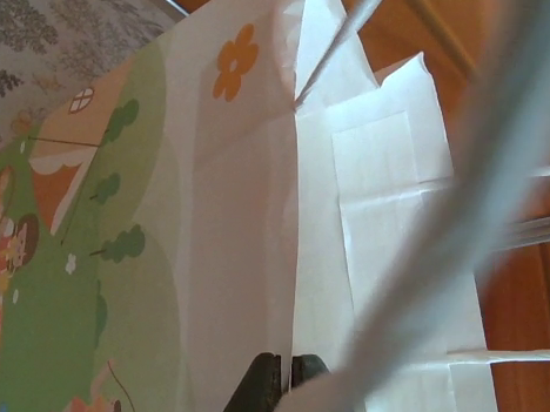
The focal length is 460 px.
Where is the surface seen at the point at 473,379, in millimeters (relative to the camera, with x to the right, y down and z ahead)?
(76, 67, 172)

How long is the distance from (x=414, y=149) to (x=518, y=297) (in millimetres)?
775

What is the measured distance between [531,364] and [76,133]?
2.752 ft

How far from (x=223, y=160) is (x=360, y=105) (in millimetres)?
93

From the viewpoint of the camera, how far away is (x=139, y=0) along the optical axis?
1.462ft

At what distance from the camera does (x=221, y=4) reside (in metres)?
0.157

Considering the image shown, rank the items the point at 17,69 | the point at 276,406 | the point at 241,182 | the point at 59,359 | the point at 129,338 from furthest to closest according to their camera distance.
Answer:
1. the point at 17,69
2. the point at 59,359
3. the point at 129,338
4. the point at 241,182
5. the point at 276,406

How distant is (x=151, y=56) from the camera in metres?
0.179

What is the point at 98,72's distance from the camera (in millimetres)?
392

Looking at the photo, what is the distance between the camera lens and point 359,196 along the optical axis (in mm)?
213

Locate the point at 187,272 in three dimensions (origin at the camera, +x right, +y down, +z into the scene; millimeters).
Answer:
(-26, 20, 138)

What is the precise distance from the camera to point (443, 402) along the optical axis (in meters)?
0.176

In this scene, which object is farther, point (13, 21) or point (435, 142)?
point (13, 21)

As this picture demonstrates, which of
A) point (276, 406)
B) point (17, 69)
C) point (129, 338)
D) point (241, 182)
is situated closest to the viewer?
point (276, 406)

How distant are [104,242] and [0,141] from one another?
0.200m

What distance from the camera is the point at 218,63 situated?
15.0 cm

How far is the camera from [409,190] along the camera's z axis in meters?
0.202

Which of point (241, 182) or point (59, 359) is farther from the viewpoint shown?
point (59, 359)

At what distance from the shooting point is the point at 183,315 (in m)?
0.134

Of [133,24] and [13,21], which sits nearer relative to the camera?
[13,21]

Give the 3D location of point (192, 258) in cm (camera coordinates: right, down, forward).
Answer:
(-2.5, 1.6, 13.7)

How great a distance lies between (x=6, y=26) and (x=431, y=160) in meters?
0.326

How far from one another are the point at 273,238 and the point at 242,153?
30 mm
